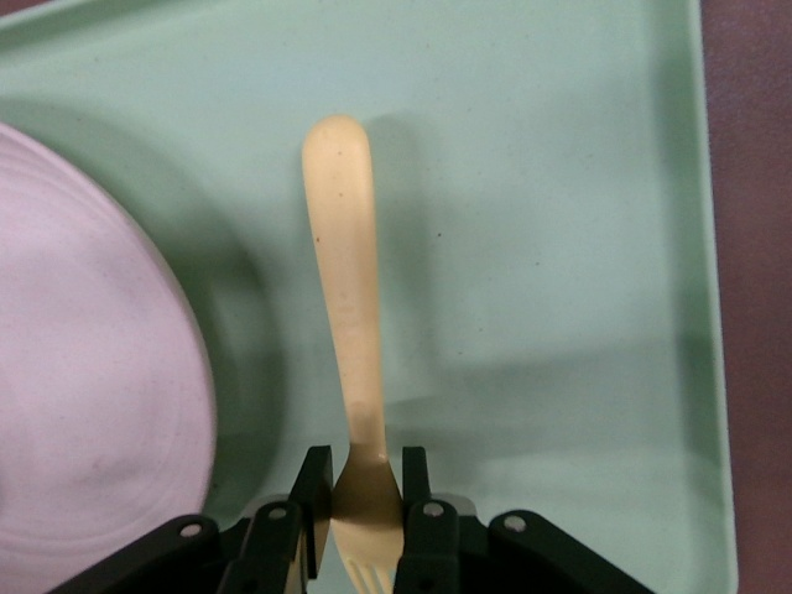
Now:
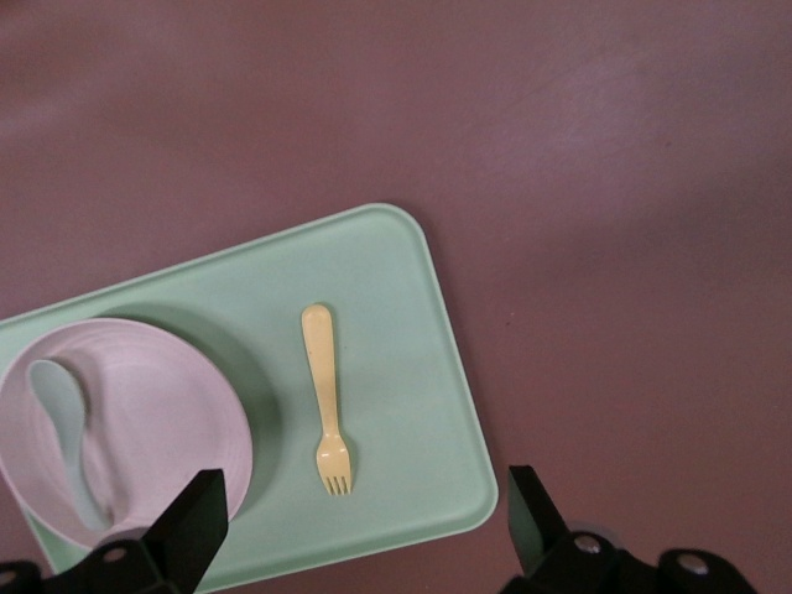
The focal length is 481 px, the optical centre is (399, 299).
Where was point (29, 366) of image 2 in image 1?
out of view
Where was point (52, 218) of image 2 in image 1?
out of view
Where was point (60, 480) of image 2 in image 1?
out of view
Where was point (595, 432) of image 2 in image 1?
out of view
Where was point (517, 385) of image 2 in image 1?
out of view
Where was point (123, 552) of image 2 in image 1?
on the gripper
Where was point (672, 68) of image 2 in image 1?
out of view
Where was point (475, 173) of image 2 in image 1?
out of view
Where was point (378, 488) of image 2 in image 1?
hidden
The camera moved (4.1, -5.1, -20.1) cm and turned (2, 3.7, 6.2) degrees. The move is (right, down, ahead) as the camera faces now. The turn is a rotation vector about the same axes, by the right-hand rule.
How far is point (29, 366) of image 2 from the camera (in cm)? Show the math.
Match in image 1: out of view, so can't triangulate
Depth ≈ 35.0 cm
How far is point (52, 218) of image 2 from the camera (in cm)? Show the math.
Match in image 1: out of view, so can't triangulate
Depth ≈ 35.4 cm
